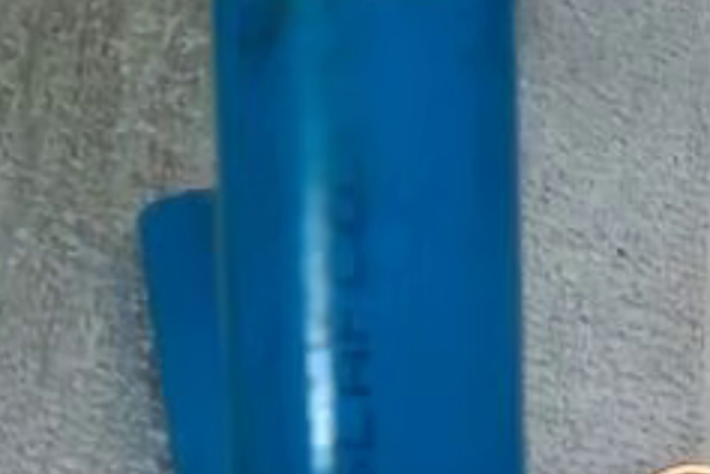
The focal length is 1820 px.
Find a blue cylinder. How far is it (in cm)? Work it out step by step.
Location: (366, 79)
Edges: (232, 400), (519, 393)
Apparent span = sqrt((519 - 232)^2 + (400 - 393)^2) = 287 px
Physical span ≈ 1.4 cm
Depth = focal length * physical span / apparent span = 1820 * 1.4 / 287 = 8.9 cm
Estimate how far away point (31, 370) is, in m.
0.300
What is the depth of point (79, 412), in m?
0.298
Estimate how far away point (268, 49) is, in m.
0.089
